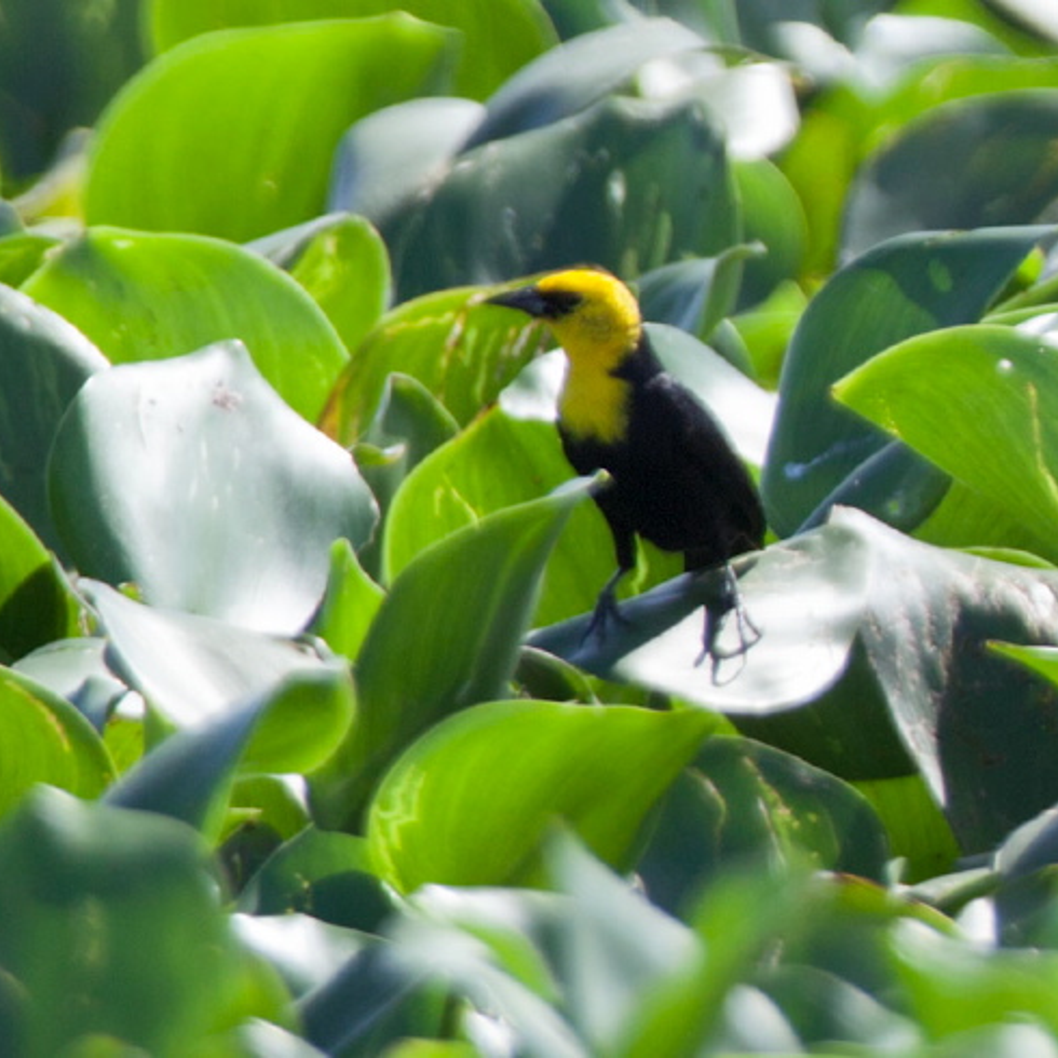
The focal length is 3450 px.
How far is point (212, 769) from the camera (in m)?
0.816
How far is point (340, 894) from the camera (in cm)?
89.0
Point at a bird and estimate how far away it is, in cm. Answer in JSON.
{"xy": [646, 443], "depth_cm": 119.1}
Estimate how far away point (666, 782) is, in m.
0.902
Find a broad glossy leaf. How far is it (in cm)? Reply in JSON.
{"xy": [879, 666], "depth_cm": 96.5}
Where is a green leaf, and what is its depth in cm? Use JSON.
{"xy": [575, 216], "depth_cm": 129.8}
